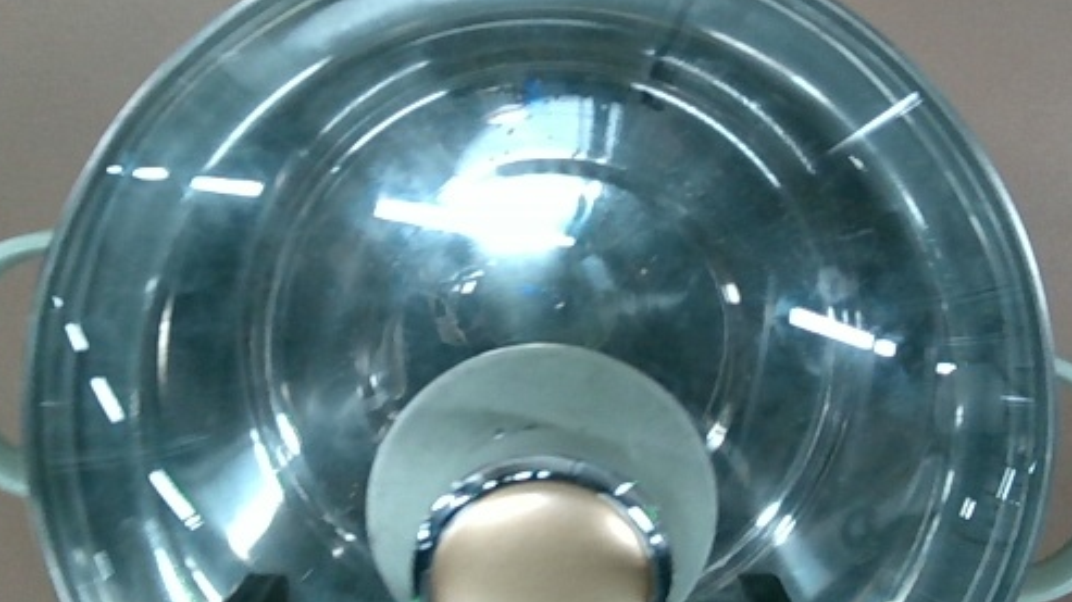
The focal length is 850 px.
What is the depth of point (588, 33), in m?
0.194
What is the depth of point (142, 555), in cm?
20.8
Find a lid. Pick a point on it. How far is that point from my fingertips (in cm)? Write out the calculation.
Where the fingertips would meet: pixel (512, 599), depth: about 16.4 cm
Lid: pixel (586, 131), depth: about 21.0 cm
Ahead = object depth - fingertip depth = 21.0 - 16.4 = 4.6 cm
Right of the fingertips: about 1.5 cm
Down from the fingertips: about -10.0 cm
Total distance = sqrt(ahead^2 + right^2 + down^2) = sqrt(4.6^2 + 1.5^2 + (-10.0)^2) = 11.1 cm
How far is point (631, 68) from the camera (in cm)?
20.0
